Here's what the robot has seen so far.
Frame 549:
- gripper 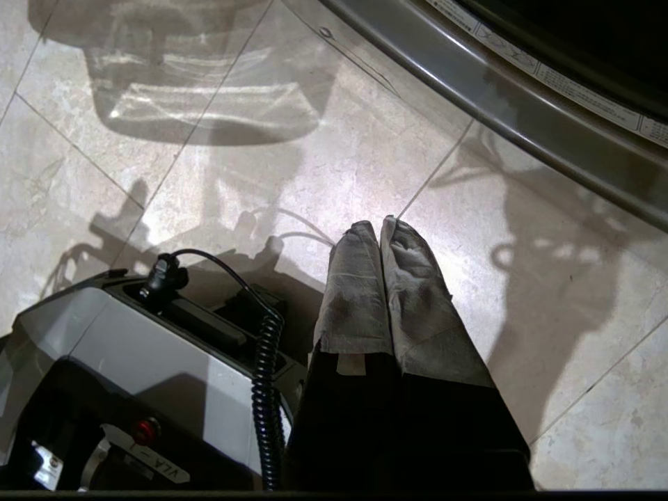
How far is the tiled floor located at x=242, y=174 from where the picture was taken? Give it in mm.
~704 mm
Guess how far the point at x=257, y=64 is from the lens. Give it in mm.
~674 mm
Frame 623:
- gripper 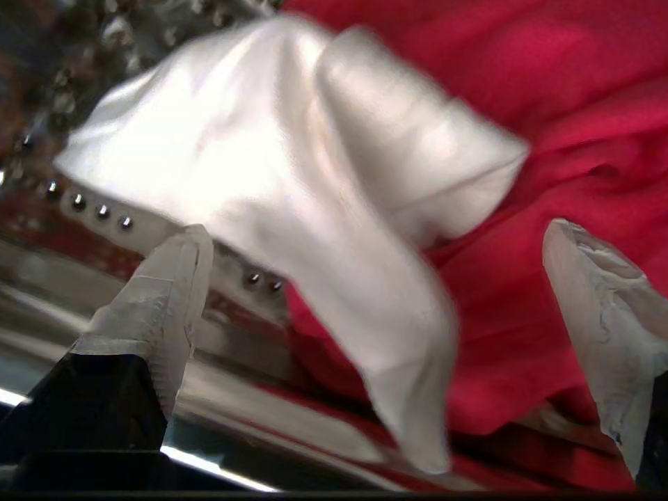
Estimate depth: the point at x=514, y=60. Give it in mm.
~203 mm
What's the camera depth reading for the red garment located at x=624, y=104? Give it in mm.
~184 mm
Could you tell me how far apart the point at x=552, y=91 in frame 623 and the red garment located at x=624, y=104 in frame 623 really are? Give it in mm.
~31 mm
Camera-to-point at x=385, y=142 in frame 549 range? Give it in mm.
~636 mm
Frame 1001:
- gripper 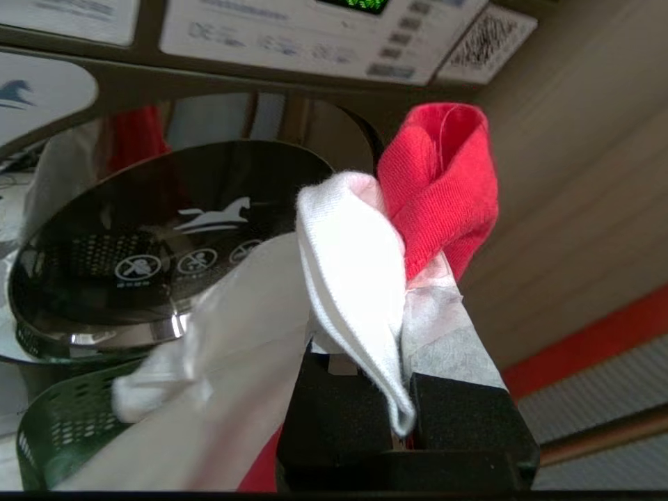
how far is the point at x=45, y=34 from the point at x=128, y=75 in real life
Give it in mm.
~55 mm
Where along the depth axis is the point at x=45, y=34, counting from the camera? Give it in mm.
~267 mm
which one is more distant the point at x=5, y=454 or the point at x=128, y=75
the point at x=5, y=454
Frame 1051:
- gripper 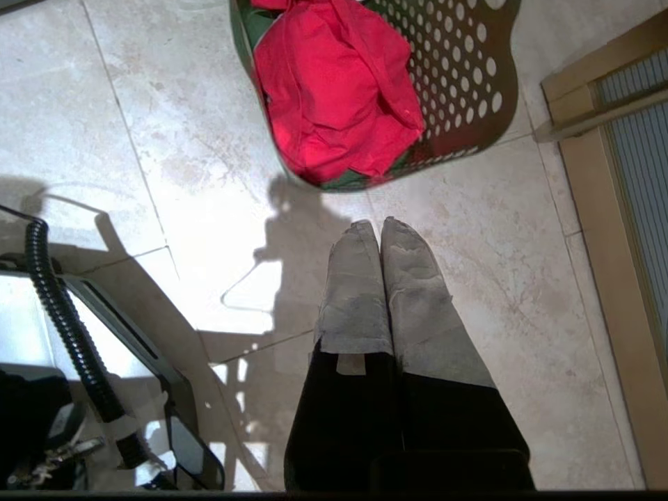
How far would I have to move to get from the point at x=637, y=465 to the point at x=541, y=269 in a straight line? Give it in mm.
~459 mm
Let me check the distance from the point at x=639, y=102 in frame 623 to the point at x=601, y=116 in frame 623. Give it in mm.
~16 mm
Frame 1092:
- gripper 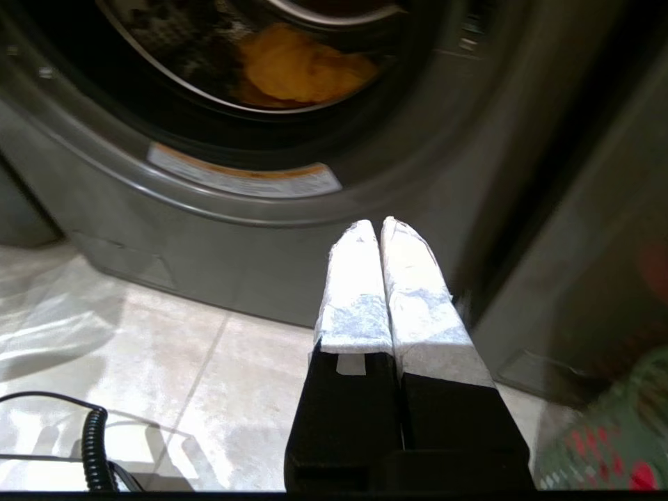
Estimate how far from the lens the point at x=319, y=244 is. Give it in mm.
~603 mm
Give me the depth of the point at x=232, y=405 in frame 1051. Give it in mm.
~773 mm
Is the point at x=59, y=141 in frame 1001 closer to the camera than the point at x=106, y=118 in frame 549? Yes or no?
yes
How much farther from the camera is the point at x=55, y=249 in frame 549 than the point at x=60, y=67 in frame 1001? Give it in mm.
557 mm
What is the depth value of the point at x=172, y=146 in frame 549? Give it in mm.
~736 mm
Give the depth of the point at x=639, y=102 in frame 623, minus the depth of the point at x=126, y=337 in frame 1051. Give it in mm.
-330 mm
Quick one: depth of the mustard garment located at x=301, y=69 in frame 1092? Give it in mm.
~754 mm
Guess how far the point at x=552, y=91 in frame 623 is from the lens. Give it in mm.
~201 mm
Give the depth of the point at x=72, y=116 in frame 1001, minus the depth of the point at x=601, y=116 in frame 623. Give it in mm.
140 mm
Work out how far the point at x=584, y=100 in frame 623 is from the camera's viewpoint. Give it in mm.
~198 mm
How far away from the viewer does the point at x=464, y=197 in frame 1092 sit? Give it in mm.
~484 mm
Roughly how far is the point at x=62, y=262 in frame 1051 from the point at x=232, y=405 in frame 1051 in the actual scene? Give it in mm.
~360 mm
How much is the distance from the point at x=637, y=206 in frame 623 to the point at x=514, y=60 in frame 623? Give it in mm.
~84 mm
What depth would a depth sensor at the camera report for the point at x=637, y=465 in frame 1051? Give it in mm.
~894 mm
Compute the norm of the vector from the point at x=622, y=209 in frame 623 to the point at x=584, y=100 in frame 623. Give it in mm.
~54 mm
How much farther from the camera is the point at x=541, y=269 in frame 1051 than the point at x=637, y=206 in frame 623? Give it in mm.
669 mm
